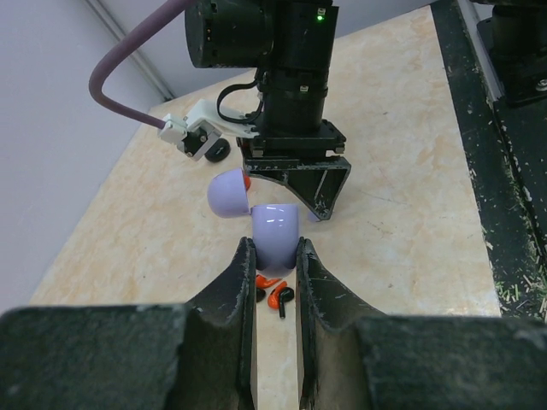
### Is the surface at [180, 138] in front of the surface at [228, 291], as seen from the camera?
nope

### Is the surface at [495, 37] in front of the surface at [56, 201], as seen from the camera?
yep

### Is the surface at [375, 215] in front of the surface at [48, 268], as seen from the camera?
yep

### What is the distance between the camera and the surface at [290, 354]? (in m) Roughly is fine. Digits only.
0.32

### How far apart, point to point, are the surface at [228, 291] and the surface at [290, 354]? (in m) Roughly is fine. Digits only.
0.26

